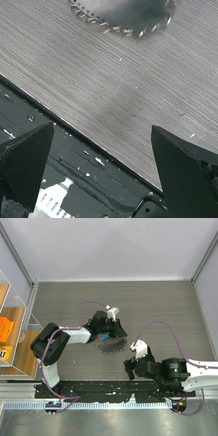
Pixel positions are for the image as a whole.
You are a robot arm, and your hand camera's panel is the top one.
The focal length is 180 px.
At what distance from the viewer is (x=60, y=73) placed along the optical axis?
276 millimetres

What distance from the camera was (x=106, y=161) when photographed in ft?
0.902

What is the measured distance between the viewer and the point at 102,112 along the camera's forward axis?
274 mm

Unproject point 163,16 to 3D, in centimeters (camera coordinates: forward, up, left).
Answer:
(26.9, 14.1, -8.2)

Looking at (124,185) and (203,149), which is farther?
(124,185)

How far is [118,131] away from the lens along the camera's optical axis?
0.274 meters

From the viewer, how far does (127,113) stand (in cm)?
27.3

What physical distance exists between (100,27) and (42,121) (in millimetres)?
172

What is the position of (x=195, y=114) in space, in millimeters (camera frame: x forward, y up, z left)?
(269, -8, -130)

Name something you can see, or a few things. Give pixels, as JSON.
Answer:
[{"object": "chain", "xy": [108, 28]}]

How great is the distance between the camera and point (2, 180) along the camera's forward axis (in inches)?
3.01

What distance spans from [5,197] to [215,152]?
0.922 feet

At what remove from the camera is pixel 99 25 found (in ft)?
0.897

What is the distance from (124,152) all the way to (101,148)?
0.117 feet

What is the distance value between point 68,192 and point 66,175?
27 mm

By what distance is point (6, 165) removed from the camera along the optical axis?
0.079 meters

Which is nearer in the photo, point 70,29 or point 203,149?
point 203,149

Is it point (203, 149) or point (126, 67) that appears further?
point (126, 67)
